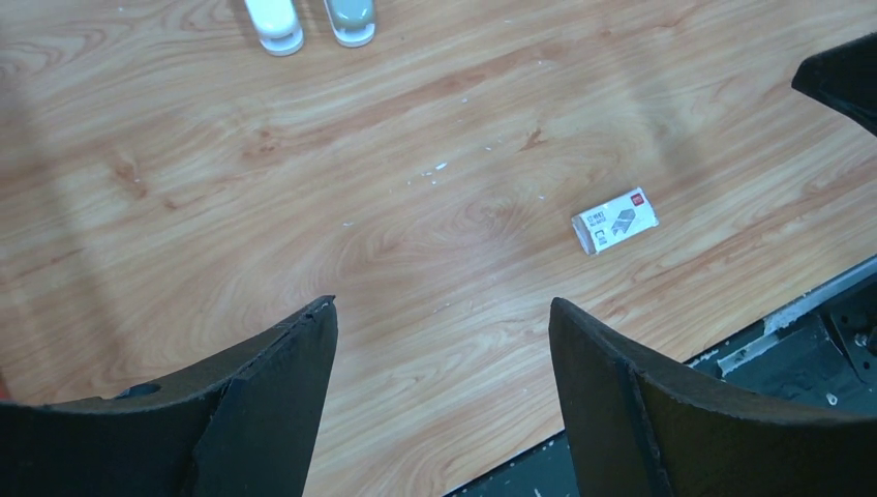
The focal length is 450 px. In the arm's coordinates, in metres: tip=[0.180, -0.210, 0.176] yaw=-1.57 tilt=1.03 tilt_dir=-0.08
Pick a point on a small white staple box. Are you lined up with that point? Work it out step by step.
Small white staple box: pixel (623, 217)
Going straight down, the gripper lands at: (409, 309)
Error right in the picture ≈ 0.152 m
Error up in the picture ≈ 0.068 m
Picture right, in the arm's axes = (cos(yaw), sin(yaw)) = (cos(-1.57), sin(-1.57)) = (0.001, -1.000)
Picture up, in the arm's axes = (-sin(yaw), cos(yaw)) = (1.000, 0.001)
Move = error right · picture right + error up · picture up = 0.152 · (0.001, -1.000) + 0.068 · (1.000, 0.001) = (0.068, -0.152) m
Target = tip + move = (0.180, -0.210) + (0.068, -0.152) = (0.248, -0.362) m
Distance to move = √(0.068² + (-0.152)²) = 0.167 m
Lined up (within 0.02 m)? 0.167 ≥ 0.02, so no
